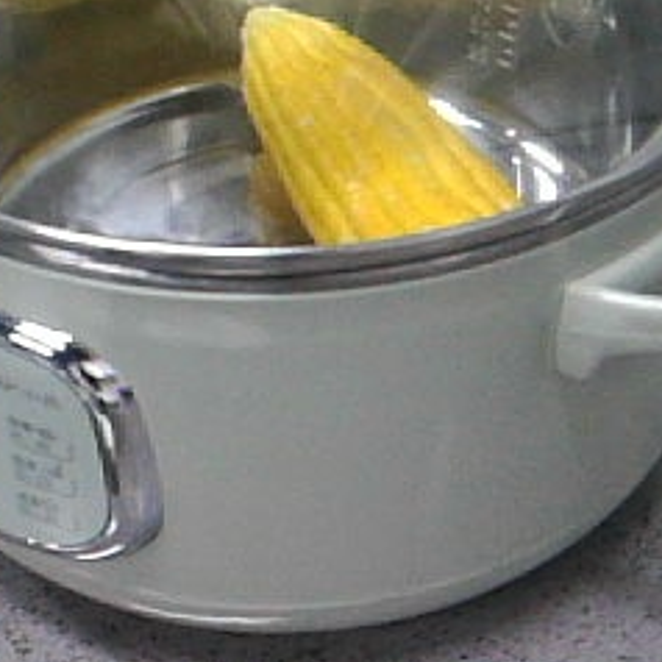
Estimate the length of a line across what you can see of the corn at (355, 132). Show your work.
Real size ≈ 4.8 cm
Edges: (289, 197), (409, 81)
Apparent size = √((409 - 289)² + (197 - 81)²) = 167 px
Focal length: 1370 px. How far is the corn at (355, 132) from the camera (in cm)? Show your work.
Distance = focal length × real size / apparent size = 1370 × 4.8 / 167 = 39.4 cm
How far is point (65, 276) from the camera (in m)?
0.280
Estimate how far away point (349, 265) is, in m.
0.267
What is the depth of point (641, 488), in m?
0.409
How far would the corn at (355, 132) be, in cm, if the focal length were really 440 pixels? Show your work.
Distance = focal length × real size / apparent size = 440 × 4.8 / 167 = 12.6 cm
